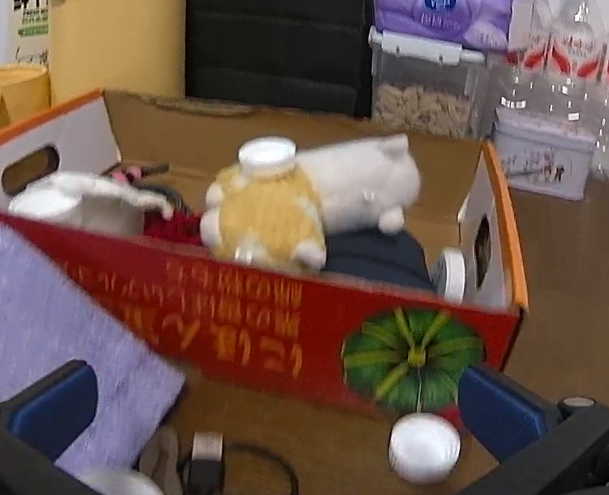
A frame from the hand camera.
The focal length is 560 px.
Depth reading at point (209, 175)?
46.1cm.
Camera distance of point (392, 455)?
22.0cm.
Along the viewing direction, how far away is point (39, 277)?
22.2cm.
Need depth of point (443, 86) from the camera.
50.0cm.
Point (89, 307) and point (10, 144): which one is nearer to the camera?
Point (89, 307).
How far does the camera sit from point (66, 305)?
22.3cm.
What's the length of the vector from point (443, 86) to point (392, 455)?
38.0cm.
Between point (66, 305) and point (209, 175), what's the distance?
25.4cm.
